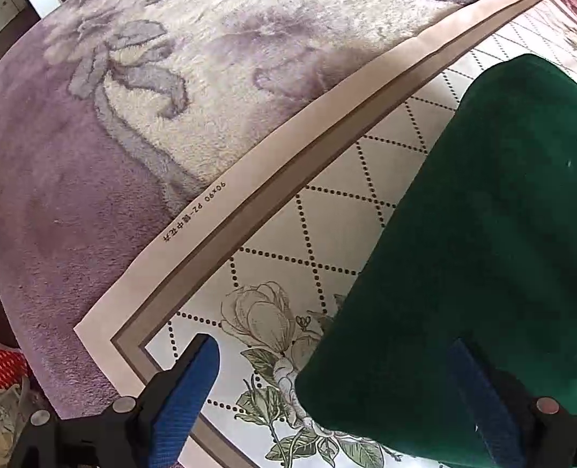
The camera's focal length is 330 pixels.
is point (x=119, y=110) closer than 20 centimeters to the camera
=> no
